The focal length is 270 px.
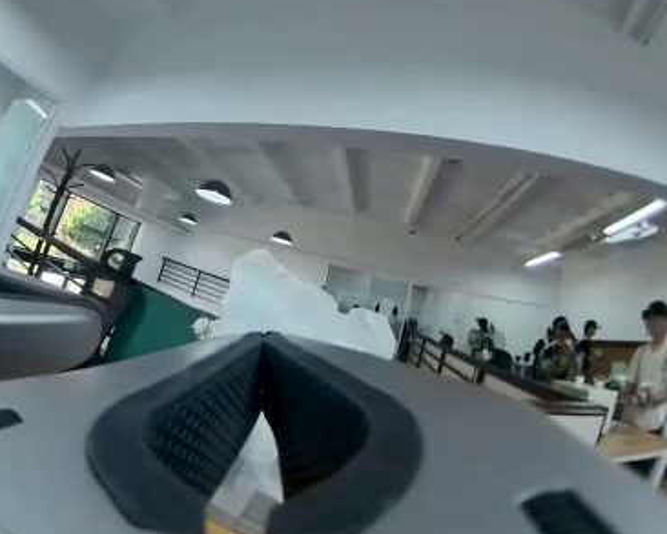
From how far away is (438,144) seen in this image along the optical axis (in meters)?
1.340

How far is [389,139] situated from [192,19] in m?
2.374

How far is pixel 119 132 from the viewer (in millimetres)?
1750

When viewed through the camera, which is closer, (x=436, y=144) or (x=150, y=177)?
(x=436, y=144)

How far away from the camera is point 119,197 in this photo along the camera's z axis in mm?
4428

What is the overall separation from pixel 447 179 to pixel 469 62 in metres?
3.097

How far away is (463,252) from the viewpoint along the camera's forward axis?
20.752 ft

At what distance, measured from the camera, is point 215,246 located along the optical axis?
247.46 inches

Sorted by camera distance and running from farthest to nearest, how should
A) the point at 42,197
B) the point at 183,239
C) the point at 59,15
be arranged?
the point at 183,239, the point at 42,197, the point at 59,15

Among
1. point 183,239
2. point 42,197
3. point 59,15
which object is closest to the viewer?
point 59,15

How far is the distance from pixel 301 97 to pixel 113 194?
5275 mm

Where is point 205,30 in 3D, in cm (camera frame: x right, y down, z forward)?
(-104.8, -208.9, 166.1)

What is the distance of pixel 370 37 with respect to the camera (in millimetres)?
1425

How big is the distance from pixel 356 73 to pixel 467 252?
5759mm

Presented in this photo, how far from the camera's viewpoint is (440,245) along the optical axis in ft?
20.981

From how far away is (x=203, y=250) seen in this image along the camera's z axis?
6221mm

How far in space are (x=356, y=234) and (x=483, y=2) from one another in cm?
527.5

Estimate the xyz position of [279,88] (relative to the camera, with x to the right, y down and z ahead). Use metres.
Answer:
(-0.293, -1.107, 1.452)

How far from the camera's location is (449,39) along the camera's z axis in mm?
1350

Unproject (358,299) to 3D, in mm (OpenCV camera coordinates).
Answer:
(588, 779, 6775)

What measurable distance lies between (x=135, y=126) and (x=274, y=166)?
341.3 centimetres

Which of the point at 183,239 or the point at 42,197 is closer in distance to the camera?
the point at 42,197

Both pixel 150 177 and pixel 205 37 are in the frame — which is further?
pixel 150 177
